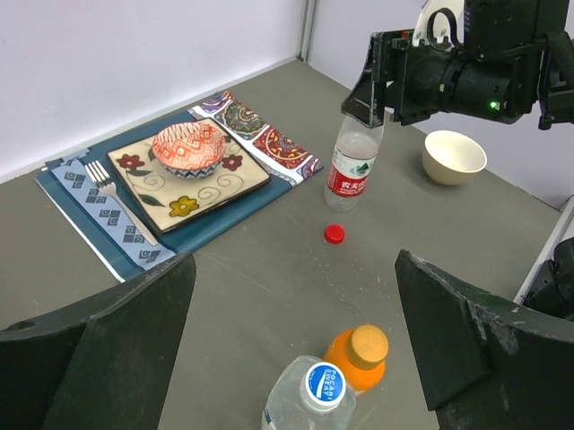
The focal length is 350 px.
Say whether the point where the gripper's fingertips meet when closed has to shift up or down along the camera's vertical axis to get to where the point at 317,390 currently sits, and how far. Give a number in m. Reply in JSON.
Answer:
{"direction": "down", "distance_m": 0.102}

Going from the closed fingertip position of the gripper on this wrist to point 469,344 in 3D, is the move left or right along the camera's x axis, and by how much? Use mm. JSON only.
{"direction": "right", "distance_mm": 43}

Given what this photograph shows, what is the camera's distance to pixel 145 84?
0.691 meters

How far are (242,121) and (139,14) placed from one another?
0.256 meters

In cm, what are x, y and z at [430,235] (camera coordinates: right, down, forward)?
(23.6, 3.3, 59.7)

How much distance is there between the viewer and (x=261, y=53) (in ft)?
2.861

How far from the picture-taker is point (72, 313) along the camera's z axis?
85 millimetres

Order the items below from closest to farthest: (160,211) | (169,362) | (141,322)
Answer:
(141,322) < (169,362) < (160,211)

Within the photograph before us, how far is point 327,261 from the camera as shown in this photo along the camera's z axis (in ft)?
1.775

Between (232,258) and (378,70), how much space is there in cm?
32.3

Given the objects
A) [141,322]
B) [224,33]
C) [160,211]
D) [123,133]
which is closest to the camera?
[141,322]

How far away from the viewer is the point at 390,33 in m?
0.355

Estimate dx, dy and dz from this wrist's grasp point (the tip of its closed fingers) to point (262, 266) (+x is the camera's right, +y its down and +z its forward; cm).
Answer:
(-4.5, 5.7, 37.3)

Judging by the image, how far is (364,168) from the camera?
523 mm

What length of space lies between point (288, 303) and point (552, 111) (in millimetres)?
365

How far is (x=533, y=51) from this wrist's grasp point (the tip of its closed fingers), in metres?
0.273

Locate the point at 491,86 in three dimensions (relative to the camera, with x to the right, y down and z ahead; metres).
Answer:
(0.174, -0.113, 0.302)

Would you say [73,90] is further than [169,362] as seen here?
Yes

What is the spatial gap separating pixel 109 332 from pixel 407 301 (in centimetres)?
10.2

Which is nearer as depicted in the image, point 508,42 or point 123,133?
point 508,42

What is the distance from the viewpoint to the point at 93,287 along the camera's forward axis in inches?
18.59

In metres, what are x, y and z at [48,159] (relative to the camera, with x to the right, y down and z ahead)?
(-0.429, -0.100, 0.613)

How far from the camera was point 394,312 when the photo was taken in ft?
1.638

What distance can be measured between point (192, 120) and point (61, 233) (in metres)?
0.325

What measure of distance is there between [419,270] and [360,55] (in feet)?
2.812

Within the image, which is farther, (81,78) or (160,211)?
(81,78)

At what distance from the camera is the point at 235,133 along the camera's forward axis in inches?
27.56
